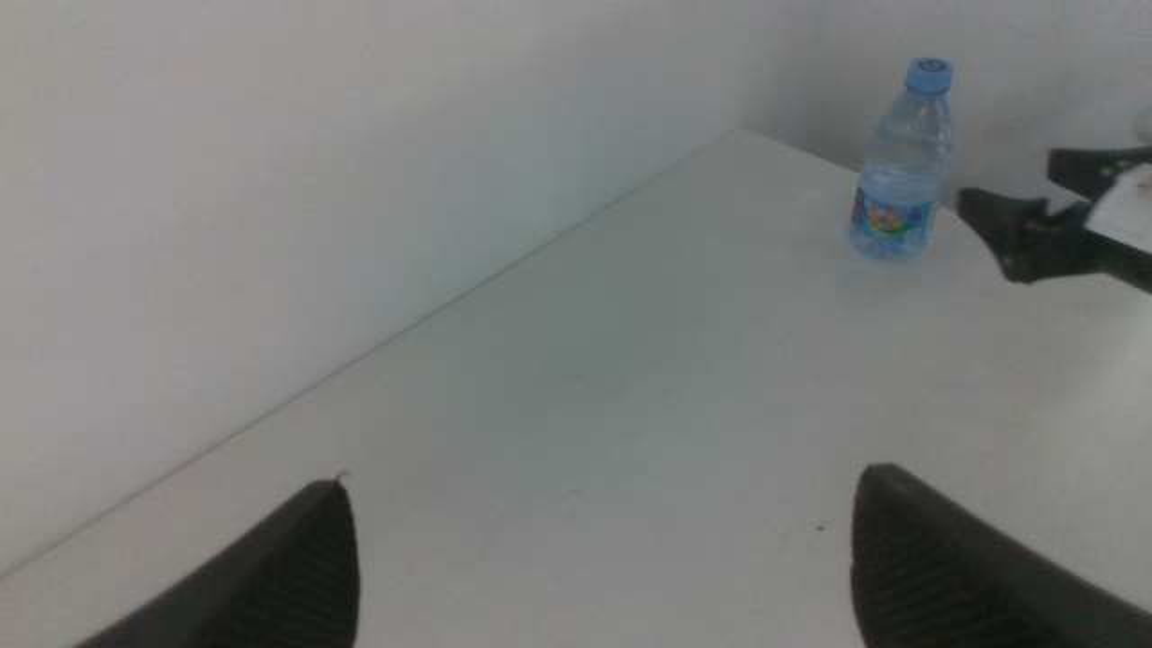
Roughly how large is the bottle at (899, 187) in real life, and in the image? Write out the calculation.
Real size ≈ 16.3 cm
Endpoints: (876, 258), (942, 62)
Size in the image = √((942 − 876)² + (258 − 62)²) = 207 px
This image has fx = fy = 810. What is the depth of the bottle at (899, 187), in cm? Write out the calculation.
Distance from the camera = focal length × real size / size in the image = 810 × 16.3 / 207 = 63.8 cm
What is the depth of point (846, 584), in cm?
49.7
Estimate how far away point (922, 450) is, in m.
0.564
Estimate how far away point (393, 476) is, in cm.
60.1
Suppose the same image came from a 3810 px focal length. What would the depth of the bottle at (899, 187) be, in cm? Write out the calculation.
Distance from the camera = focal length × real size / size in the image = 3810 × 16.3 / 207 = 300.0 cm
